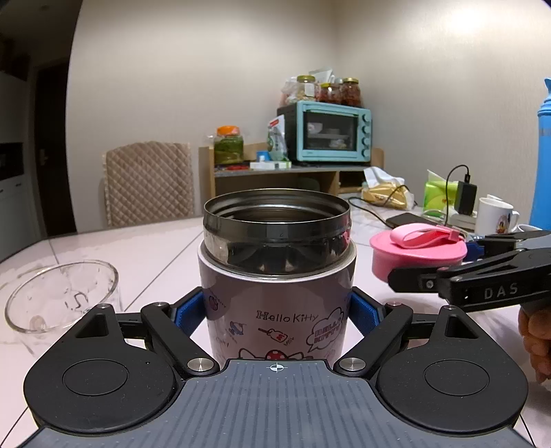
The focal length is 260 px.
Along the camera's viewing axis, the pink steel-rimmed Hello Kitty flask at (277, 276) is 97mm out.
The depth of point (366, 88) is 1231mm.
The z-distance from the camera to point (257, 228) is 95mm.
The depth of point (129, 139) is 1082mm.
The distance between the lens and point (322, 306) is 102mm.
